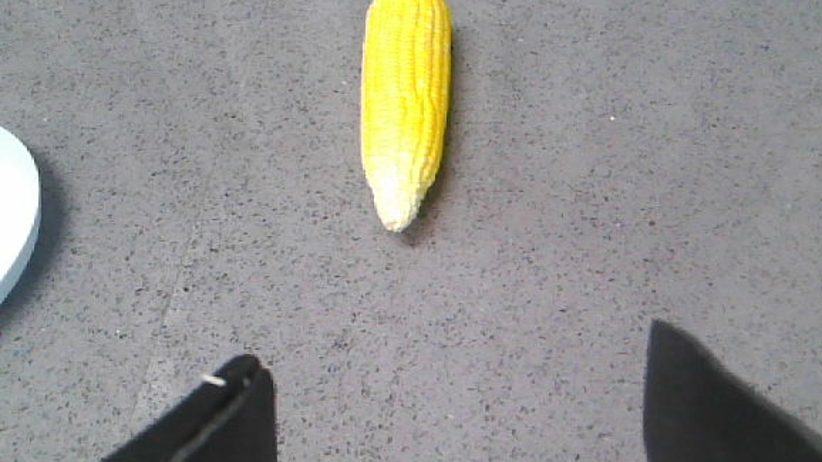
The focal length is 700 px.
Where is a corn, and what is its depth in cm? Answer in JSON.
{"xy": [408, 22], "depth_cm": 39.9}
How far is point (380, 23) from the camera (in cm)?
40.3
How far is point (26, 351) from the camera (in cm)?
31.8
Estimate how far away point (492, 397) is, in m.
0.301
